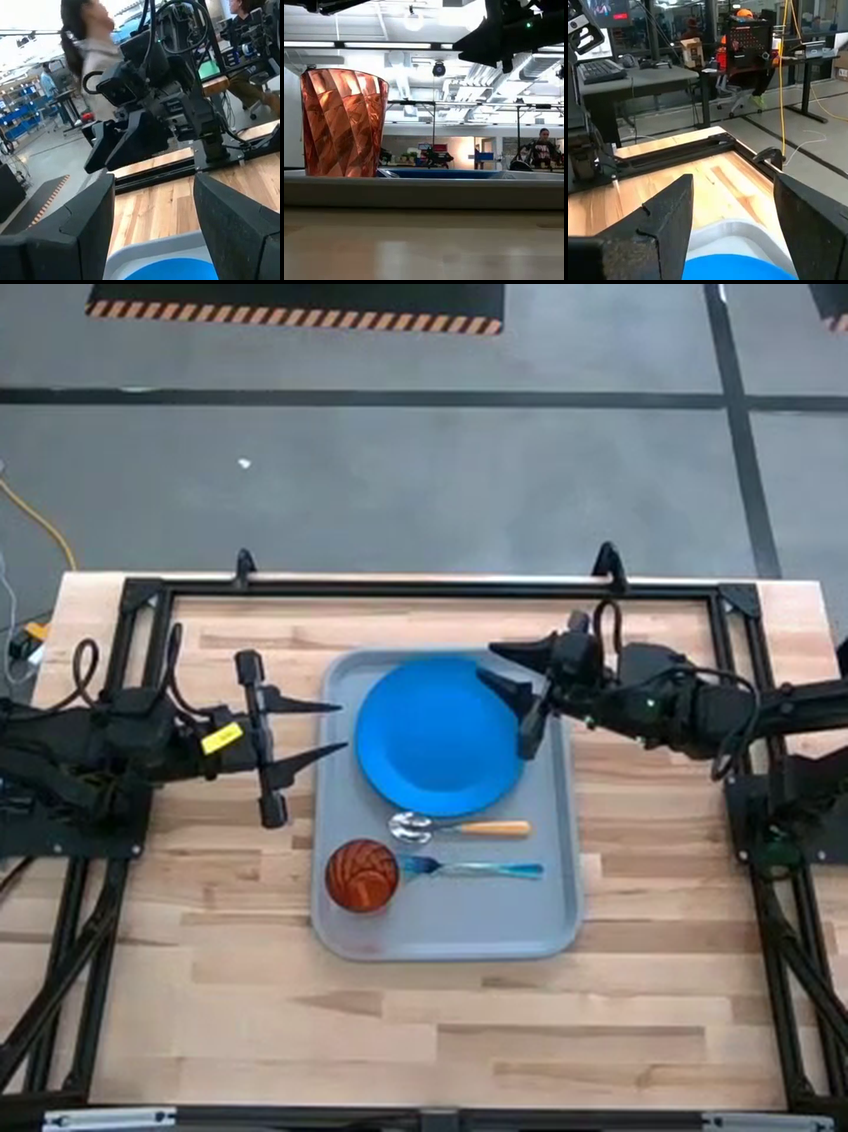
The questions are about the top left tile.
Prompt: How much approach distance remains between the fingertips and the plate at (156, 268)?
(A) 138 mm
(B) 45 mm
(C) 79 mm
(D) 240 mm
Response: D

